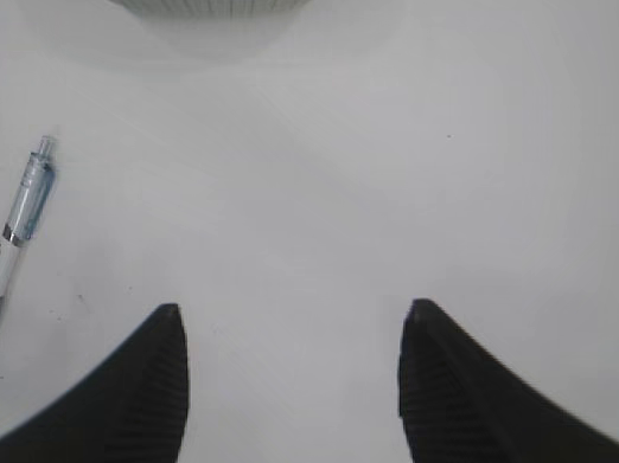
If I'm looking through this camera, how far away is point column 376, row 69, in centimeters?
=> Close to 35.5 cm.
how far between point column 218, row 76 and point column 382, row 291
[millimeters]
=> About 166 mm apart.
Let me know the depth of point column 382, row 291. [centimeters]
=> The camera is 36.5 cm from point column 382, row 291.
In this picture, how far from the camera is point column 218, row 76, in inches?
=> Looks like 13.6 in.
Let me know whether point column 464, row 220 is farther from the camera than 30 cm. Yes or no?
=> yes
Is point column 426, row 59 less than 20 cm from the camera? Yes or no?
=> no
